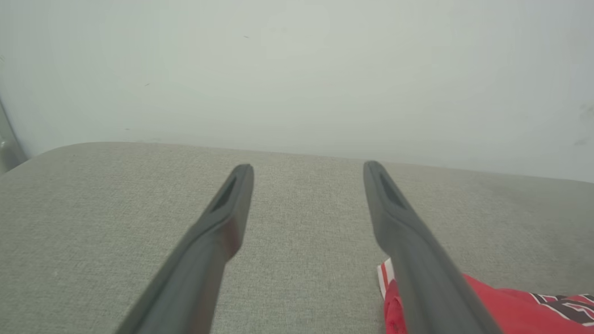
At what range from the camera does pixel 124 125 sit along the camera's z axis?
2.200 ft

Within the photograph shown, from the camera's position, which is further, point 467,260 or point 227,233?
point 467,260

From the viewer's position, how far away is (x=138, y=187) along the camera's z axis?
0.371 metres

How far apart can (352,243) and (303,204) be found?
0.083 metres

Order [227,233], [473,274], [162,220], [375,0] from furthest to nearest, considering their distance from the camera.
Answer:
[375,0] → [162,220] → [473,274] → [227,233]

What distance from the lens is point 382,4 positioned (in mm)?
505

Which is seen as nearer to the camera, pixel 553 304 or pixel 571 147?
pixel 553 304

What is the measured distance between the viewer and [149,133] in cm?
67.8

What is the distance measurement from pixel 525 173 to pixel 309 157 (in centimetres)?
62.7

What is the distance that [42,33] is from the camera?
0.571m

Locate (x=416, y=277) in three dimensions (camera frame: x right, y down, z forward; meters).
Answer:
(0.027, 0.025, 0.062)

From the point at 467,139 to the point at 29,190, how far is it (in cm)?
80.6

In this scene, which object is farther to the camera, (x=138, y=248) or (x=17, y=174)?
(x=17, y=174)

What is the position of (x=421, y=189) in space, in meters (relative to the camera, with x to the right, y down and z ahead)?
(0.188, 0.033, 0.406)

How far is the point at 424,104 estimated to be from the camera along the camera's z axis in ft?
1.976

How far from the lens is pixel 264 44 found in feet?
1.830

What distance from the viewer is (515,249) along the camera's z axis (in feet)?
1.008

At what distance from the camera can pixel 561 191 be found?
433mm

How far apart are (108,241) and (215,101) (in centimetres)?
40.1

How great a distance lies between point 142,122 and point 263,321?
591 millimetres

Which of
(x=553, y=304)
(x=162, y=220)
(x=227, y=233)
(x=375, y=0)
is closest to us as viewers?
(x=227, y=233)

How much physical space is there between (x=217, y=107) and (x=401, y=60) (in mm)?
415

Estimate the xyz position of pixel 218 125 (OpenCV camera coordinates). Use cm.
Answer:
(-18.1, -9.8, 65.6)
